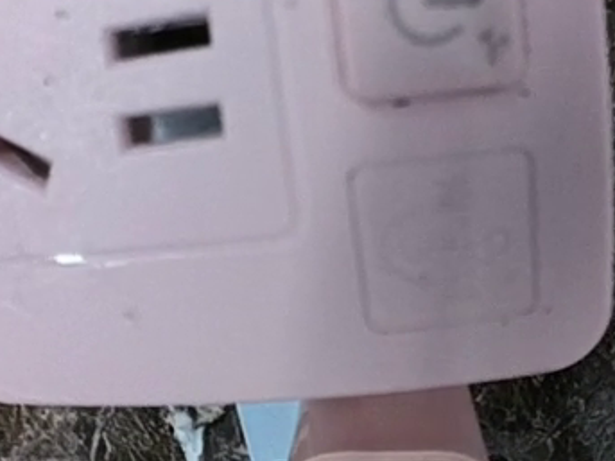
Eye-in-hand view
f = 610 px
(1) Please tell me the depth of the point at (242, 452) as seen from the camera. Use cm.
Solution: Close to 15.4 centimetres.
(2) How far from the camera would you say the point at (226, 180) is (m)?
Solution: About 0.043 metres from the camera.
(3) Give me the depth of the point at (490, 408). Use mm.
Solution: 143 millimetres.
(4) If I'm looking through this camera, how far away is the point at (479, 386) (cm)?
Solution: I'd say 14.4 centimetres.
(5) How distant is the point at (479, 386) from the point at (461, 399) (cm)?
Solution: I get 6.9 centimetres.
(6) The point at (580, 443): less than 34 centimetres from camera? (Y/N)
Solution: Y
